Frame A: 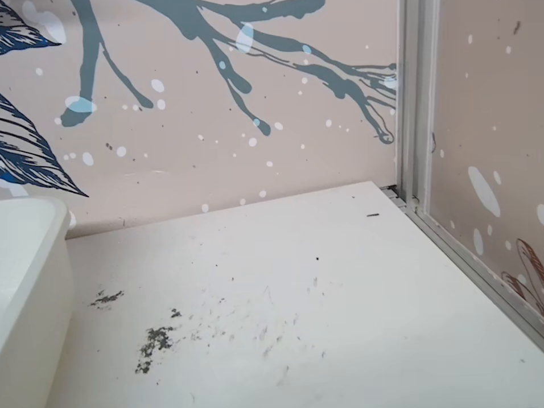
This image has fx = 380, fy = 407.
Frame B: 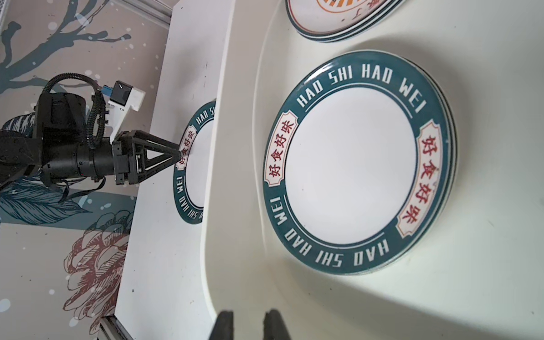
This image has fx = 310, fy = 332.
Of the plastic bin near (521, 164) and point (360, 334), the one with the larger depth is point (360, 334).
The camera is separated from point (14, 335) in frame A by 226 millimetres.
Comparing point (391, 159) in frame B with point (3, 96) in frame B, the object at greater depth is point (3, 96) in frame B.
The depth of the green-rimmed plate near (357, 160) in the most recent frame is 272 millimetres.
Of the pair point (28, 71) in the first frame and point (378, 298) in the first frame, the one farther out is point (28, 71) in the first frame.
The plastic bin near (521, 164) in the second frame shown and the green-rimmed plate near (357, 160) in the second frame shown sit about 106 millimetres from each other.
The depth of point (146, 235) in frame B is 613 millimetres.
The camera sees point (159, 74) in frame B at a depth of 794 millimetres.
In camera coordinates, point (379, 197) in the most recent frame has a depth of 250 millimetres.
